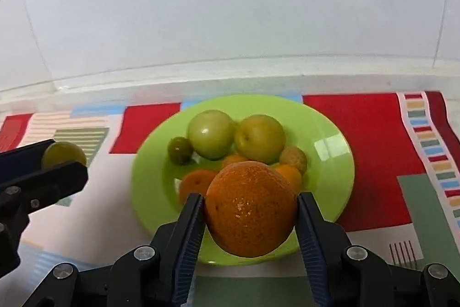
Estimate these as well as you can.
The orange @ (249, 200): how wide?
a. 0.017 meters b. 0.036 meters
b
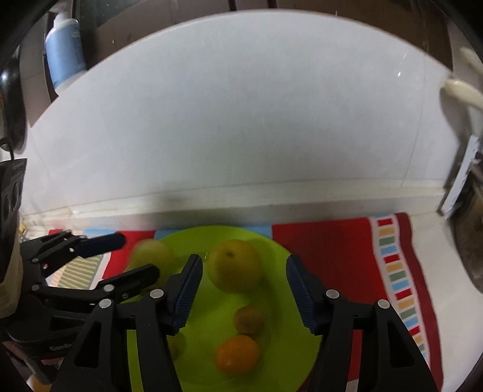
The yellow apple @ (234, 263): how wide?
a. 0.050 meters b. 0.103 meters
a
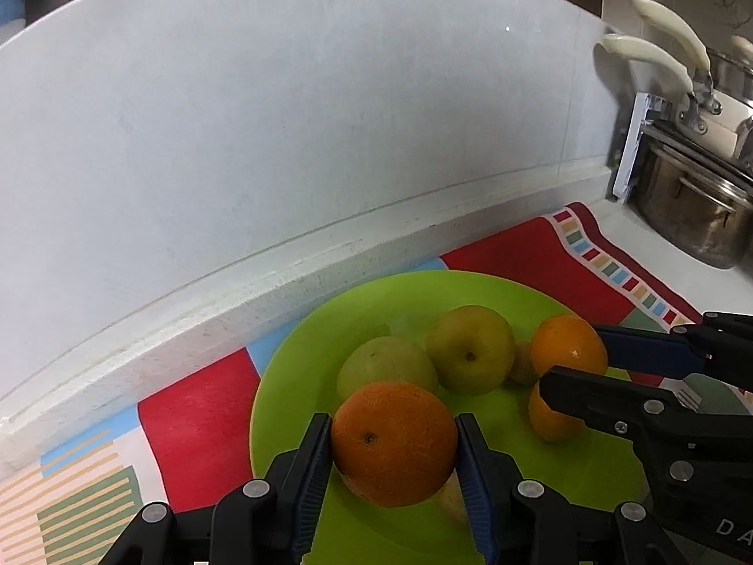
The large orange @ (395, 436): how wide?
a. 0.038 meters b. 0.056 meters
a
